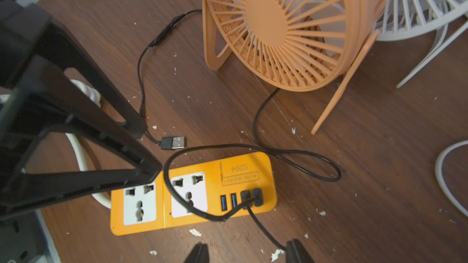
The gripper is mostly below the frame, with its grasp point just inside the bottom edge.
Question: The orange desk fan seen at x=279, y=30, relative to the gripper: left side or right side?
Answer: Right.

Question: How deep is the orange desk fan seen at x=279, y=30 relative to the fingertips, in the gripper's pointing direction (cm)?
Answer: 9.5 cm.

